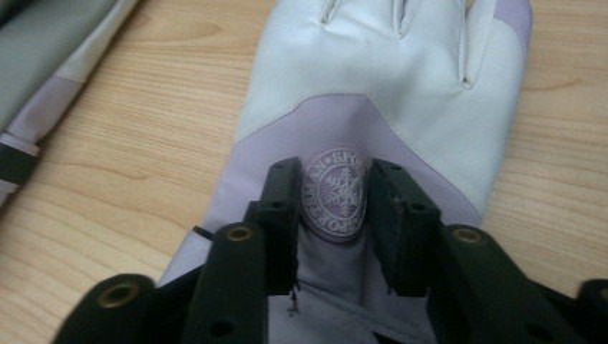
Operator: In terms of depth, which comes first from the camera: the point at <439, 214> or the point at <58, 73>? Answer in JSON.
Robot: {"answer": "point at <439, 214>"}
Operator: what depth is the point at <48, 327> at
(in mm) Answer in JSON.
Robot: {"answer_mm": 136}
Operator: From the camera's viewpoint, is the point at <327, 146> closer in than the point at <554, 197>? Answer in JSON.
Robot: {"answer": true}
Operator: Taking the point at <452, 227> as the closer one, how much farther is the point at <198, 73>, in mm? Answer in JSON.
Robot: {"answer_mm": 99}
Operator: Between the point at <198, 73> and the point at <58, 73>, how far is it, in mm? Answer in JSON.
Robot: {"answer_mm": 70}
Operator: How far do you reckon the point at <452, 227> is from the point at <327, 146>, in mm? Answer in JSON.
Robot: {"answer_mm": 41}
